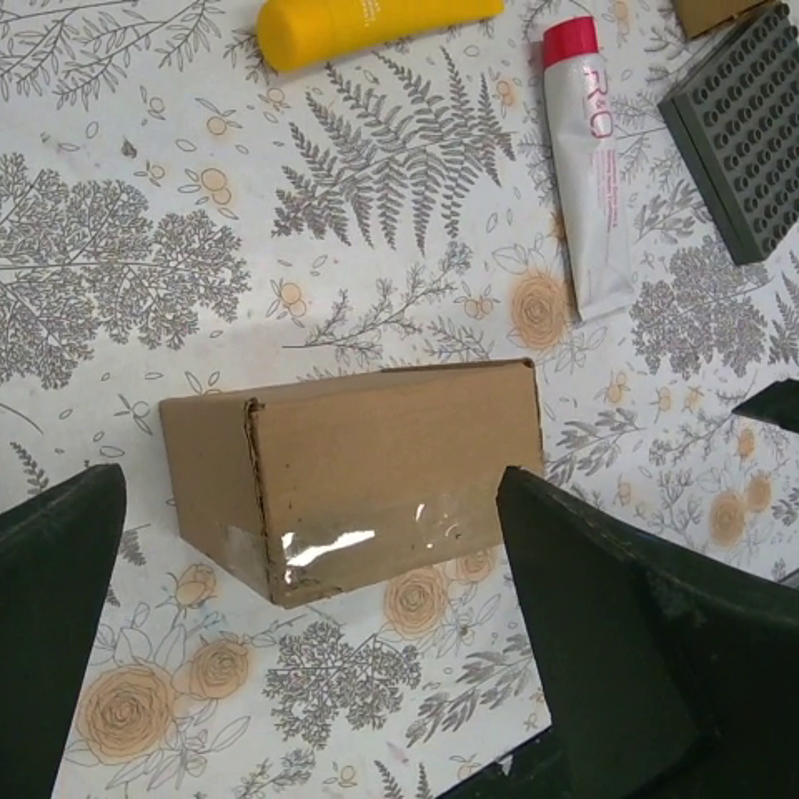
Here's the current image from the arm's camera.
**Question:** Is 'go right' good advice for getting the gripper to the white tube, judging by the camera view?
**Answer:** yes

**Question:** Which side border of the image, left or right, has more space between it and the white tube?
**Answer:** left

